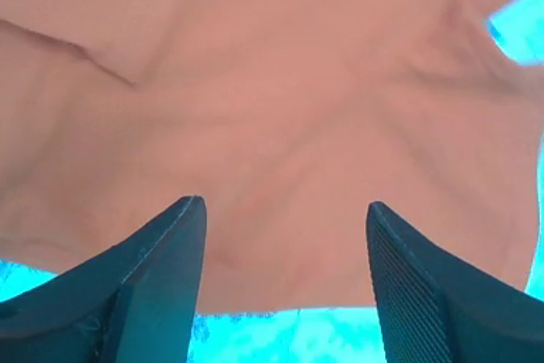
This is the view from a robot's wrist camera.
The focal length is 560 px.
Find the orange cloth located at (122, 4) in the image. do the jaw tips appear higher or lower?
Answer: In the image, the jaw tips appear lower than the orange cloth located at (122, 4).
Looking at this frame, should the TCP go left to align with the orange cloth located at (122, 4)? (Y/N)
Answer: Y.
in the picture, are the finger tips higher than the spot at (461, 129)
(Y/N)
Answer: N.
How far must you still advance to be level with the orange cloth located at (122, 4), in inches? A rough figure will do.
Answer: About 5 in along the axis.
